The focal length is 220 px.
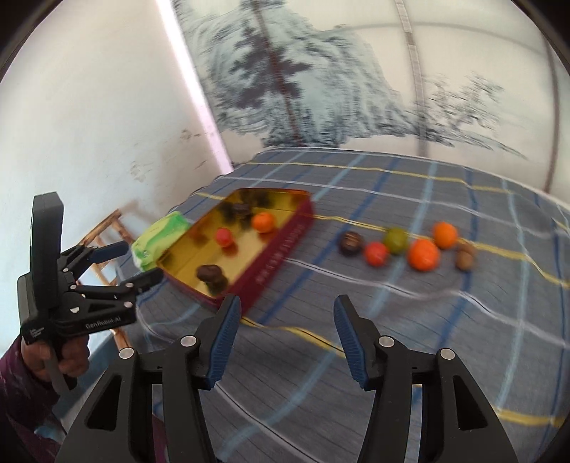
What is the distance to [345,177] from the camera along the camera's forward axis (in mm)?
480

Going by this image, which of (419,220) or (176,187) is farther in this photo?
(176,187)

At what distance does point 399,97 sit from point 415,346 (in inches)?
27.23

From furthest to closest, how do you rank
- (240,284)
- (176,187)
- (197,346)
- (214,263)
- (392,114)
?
1. (176,187)
2. (392,114)
3. (214,263)
4. (240,284)
5. (197,346)

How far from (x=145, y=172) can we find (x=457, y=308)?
121.9cm

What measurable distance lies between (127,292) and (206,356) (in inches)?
5.65

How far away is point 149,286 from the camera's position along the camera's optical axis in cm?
18.4

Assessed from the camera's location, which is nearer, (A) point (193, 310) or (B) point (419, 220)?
(A) point (193, 310)

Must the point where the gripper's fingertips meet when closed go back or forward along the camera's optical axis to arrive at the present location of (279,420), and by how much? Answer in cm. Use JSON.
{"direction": "forward", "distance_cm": 2.5}

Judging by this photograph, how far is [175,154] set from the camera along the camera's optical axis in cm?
99.3

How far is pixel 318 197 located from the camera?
1.435 feet

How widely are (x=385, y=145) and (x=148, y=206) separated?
1.109 meters

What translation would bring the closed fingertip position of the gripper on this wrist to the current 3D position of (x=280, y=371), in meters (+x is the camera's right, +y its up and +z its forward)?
(-0.007, -0.093, 0.062)

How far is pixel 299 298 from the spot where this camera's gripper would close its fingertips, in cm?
13.9

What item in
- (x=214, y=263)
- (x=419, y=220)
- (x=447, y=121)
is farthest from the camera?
(x=447, y=121)

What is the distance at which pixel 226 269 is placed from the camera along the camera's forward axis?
339mm

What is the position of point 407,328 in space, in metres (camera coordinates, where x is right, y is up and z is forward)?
(0.119, -0.084, 0.178)

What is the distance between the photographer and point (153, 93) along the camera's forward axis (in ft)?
2.522

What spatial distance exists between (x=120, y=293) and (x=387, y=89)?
2.598 ft

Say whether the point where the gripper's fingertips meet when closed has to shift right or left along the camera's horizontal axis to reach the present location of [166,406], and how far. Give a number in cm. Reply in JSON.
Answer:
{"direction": "left", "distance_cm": 3.5}

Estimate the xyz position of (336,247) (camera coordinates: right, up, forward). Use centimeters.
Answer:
(7.4, -0.9, 31.5)

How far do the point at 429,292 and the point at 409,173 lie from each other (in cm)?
32.9

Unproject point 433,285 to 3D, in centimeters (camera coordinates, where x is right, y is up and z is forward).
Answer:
(18.0, -5.3, 21.9)

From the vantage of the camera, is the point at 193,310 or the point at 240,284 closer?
the point at 240,284

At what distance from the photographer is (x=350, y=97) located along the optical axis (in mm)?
600

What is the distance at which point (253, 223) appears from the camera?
0.376 metres

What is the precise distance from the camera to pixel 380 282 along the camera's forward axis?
248mm
